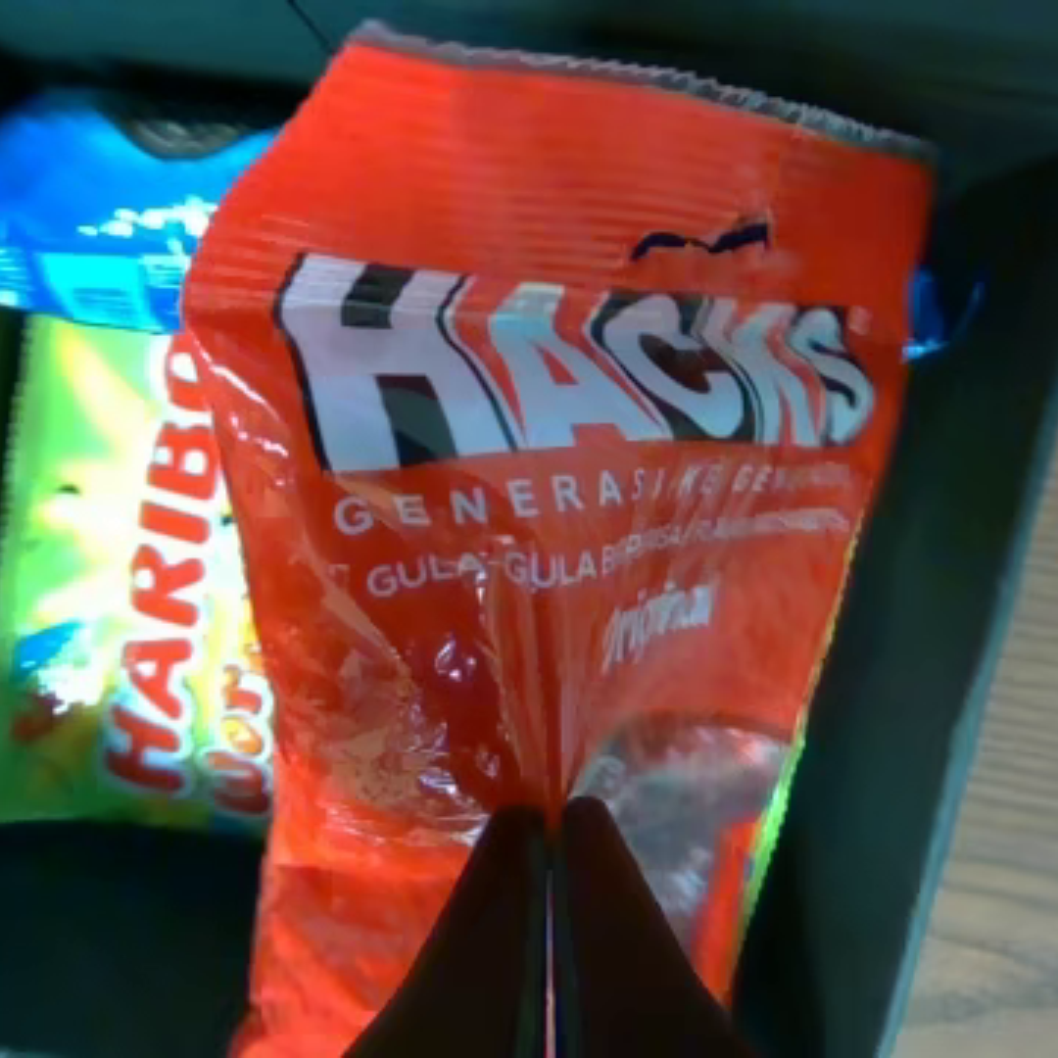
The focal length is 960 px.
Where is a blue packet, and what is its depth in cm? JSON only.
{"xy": [57, 221], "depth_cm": 16.7}
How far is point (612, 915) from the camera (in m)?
0.069
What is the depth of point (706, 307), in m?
0.128
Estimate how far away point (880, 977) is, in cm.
15.6
